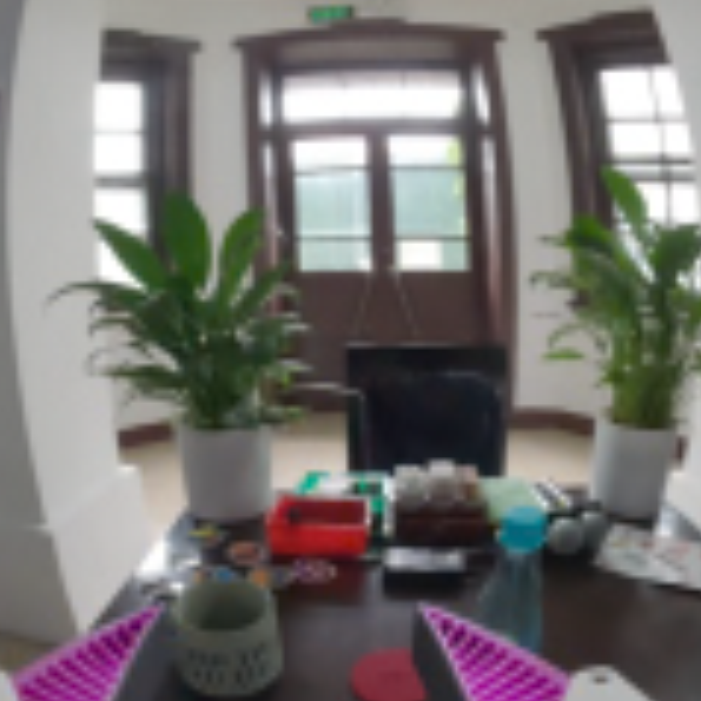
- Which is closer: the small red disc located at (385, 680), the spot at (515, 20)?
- It looks like the small red disc located at (385, 680) is nearer.
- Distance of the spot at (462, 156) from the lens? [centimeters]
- The depth is 364.2 cm.
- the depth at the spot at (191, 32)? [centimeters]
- It's about 330.7 cm away.
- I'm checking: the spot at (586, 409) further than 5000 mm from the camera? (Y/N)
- N.
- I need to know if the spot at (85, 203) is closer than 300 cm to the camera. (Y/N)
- Y.
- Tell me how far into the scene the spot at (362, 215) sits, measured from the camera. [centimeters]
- Looks like 382.8 cm.
